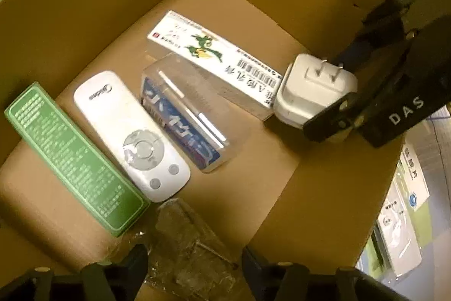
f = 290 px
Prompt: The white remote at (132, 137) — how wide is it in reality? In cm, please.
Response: A gripper closing on the white remote at (132, 137) needs an opening of about 4.1 centimetres.

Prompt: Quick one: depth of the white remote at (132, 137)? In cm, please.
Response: The camera is separated from the white remote at (132, 137) by 21.1 centimetres.

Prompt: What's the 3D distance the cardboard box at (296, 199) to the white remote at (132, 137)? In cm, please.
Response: From the cardboard box at (296, 199) to the white remote at (132, 137) it is 13.5 centimetres.

